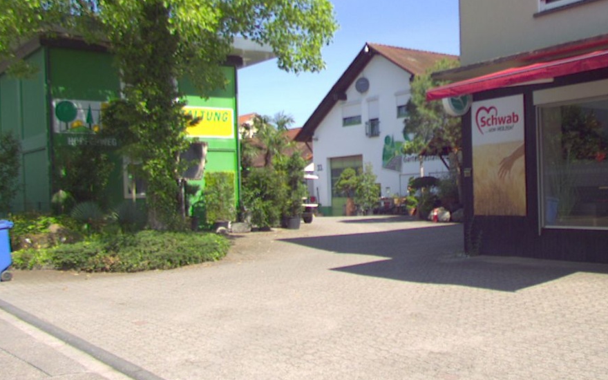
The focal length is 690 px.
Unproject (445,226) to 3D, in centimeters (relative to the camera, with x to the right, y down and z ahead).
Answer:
(443, 111, 2103)

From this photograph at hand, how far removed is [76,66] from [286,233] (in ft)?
25.1

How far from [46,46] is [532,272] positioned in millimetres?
15488

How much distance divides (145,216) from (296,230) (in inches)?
262

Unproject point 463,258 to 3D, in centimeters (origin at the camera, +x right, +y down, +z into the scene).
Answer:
(287, 119, 1214)

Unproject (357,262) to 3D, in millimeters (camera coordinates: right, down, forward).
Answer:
(996, 1296, 12528)

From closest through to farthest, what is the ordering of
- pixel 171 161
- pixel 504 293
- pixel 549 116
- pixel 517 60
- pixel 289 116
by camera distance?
pixel 504 293, pixel 517 60, pixel 549 116, pixel 171 161, pixel 289 116

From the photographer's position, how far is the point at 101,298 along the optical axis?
379 inches

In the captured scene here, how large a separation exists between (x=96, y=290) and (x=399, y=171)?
3060 cm

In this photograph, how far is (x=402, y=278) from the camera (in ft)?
33.9

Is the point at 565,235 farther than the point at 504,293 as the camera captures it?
Yes

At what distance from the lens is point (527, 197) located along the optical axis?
12682 millimetres

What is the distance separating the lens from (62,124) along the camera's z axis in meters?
20.4

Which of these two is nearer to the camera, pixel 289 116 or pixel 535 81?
pixel 535 81

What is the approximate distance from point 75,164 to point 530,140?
490 inches

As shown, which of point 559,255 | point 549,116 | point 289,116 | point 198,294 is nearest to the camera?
point 198,294

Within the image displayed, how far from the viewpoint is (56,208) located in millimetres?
16354

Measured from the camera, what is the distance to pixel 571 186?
484 inches

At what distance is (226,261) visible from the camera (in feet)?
45.2

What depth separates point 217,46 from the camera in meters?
15.4

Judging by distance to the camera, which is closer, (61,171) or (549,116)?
(549,116)

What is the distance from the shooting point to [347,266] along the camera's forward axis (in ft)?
39.9

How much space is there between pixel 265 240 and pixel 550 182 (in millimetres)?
7848
